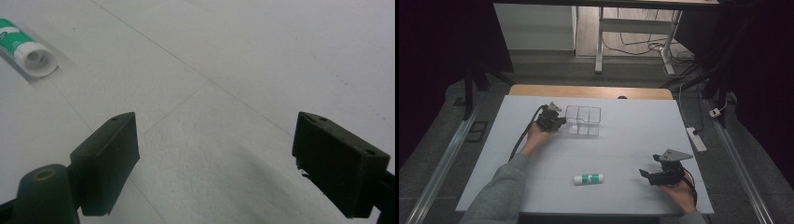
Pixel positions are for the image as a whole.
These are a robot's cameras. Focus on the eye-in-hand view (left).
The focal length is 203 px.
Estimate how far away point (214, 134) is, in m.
0.141
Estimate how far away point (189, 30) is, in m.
0.208
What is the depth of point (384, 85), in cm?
16.4
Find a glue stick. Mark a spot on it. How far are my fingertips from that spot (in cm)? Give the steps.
Where the fingertips would meet: pixel (213, 123), depth ≈ 11.2 cm
Glue stick: pixel (25, 44), depth ≈ 16.1 cm
Forward = object depth - fingertip depth = 16.1 - 11.2 = 4.9 cm
Right of the fingertips ≈ -14.6 cm
Down from the fingertips ≈ -6.0 cm
Straight-line distance = √(forward² + right² + down²) = √(4.9² + (-14.6)² + (-6.0)²) = 16.5 cm
